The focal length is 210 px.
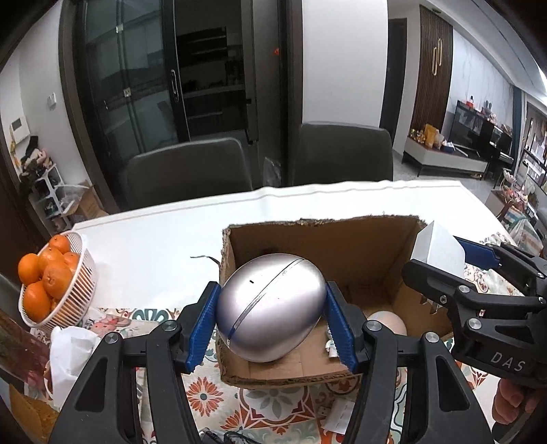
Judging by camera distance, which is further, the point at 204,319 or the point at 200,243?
the point at 200,243

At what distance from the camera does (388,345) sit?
0.060 m

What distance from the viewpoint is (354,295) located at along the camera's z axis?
0.960ft

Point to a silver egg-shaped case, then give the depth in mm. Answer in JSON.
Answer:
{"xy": [270, 307], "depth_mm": 89}

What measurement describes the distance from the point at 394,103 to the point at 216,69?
8.448ft

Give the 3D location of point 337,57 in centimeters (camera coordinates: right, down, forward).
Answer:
(39.3, -102.7, 87.1)

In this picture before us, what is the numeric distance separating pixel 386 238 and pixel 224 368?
0.731ft

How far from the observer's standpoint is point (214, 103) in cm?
255.5

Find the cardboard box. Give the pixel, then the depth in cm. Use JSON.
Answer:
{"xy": [342, 236], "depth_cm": 22.2}

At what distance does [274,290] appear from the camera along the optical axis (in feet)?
0.307

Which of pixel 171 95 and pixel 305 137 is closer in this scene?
pixel 305 137

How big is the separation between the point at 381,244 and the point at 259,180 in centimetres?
156.2

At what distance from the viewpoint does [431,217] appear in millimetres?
436

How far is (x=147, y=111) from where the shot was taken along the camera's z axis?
1.015 m

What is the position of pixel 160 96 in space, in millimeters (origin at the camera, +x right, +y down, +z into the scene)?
(-686, -841, 970)

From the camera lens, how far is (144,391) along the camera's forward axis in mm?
186

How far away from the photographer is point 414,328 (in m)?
0.215

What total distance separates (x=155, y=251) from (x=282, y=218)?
27.8cm

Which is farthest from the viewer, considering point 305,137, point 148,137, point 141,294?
point 148,137
